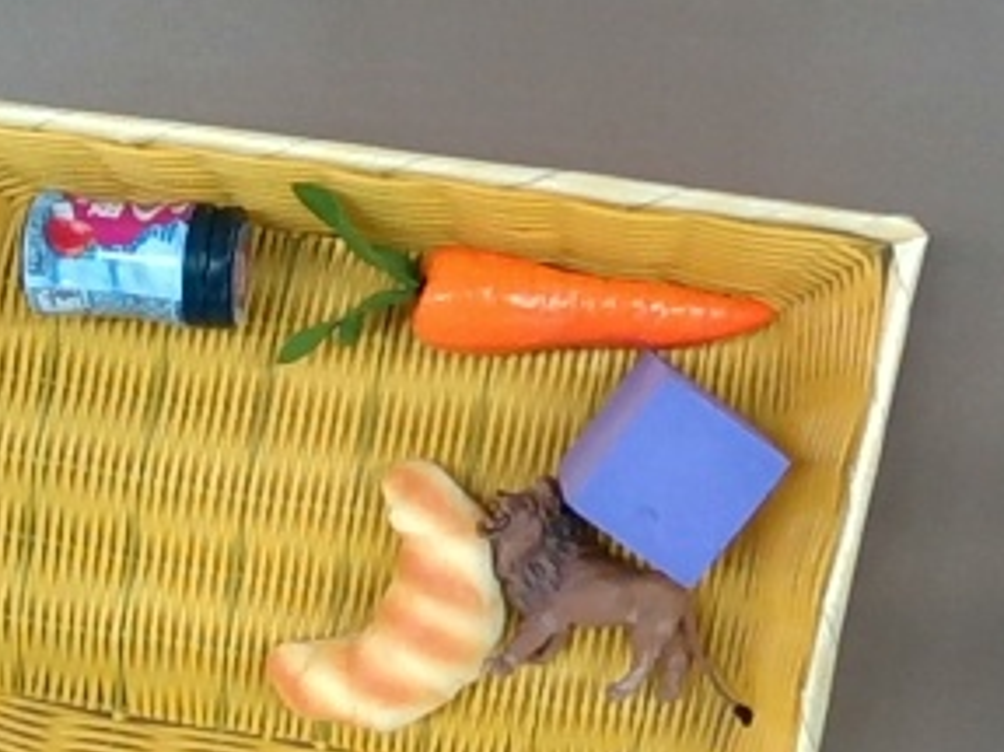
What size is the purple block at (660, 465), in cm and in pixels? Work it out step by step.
Actual size ≈ 6.6 cm
Endpoints: (599, 417), (739, 527)
Apparent size = √((739 − 599)² + (527 − 417)²) = 178 px
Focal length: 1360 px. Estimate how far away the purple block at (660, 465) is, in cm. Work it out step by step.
Distance from the camera = focal length × actual size / apparent size = 1360 × 6.6 / 178 = 50.4 cm
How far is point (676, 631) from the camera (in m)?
0.557
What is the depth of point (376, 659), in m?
0.548
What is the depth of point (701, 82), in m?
0.545
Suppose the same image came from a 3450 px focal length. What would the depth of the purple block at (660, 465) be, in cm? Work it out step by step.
Distance from the camera = focal length × actual size / apparent size = 3450 × 6.6 / 178 = 127.9 cm
